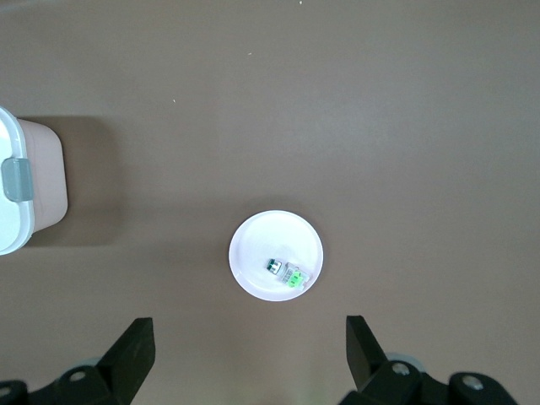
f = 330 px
Operator: Does the camera see the white latched plastic box at x=21, y=189 from a shorter distance than the spot at pixel x=281, y=143?
Robot: yep
Operator: What depth does the camera see the spot at pixel x=513, y=18 at?
Robot: 587 mm
Operator: How far would I have to move to get from the spot at pixel x=513, y=18 to the white latched plastic box at x=21, y=189 in a straight line?
Robot: 879 mm
Operator: How far into the scene is the spot at pixel x=110, y=324, counting from the camera?
Robot: 689 mm
Operator: Judge whether the spot at pixel x=142, y=198 lies more than 1000 mm away from the camera.
Robot: nope
Operator: Taking depth into account, what's the distance between the spot at pixel x=342, y=130 and the spot at pixel x=110, y=324?
Robot: 624 mm
Operator: How much distance separates the camera from the spot at pixel x=342, y=130?
Robot: 621 mm
